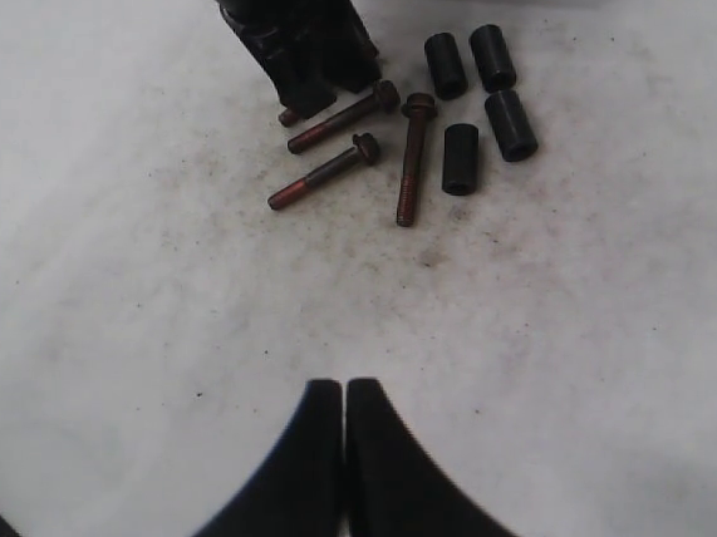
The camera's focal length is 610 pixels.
The point at (628,109) appears at a camera distance of 12 inches.
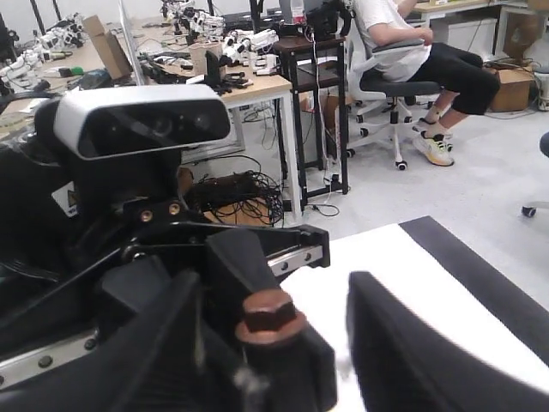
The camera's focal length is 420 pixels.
The point at (536,98) appears at a camera distance of 118 inches.
